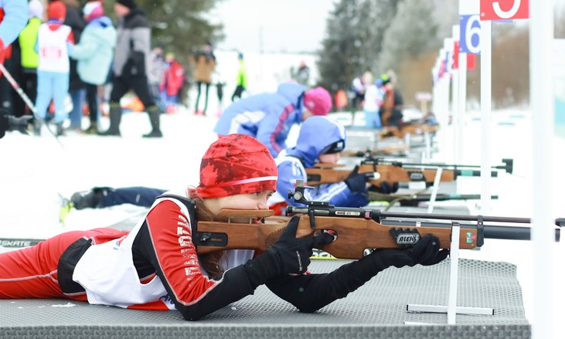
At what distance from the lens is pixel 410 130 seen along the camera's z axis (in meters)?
15.3

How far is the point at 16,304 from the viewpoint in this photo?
3.45 meters

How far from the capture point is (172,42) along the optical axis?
128 feet

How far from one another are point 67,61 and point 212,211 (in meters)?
8.82

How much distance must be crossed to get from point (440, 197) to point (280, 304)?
342 centimetres

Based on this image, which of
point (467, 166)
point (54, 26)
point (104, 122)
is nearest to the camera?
point (467, 166)

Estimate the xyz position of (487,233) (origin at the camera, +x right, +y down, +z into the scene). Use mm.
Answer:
(689, 216, 2961)

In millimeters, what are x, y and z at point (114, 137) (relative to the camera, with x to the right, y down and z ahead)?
(-2620, -493, 13687)

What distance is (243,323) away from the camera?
3016mm

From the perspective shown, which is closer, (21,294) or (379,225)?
(379,225)

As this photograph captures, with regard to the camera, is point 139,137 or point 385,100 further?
point 385,100

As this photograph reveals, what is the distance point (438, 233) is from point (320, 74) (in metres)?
47.1

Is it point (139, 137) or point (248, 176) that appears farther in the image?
point (139, 137)

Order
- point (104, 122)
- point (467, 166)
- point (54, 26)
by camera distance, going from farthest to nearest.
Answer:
point (104, 122), point (54, 26), point (467, 166)

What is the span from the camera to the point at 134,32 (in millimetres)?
13305

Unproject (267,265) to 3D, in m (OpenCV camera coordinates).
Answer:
(-0.05, 0.32, 2.96)

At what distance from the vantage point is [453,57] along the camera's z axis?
35.0 feet

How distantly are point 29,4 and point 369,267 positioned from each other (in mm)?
9239

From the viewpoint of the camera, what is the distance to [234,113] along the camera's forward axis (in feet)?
24.7

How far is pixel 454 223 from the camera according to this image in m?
2.97

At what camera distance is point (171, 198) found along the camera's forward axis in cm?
310

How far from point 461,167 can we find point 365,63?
43.4 meters

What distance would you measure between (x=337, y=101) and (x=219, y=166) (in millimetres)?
37360
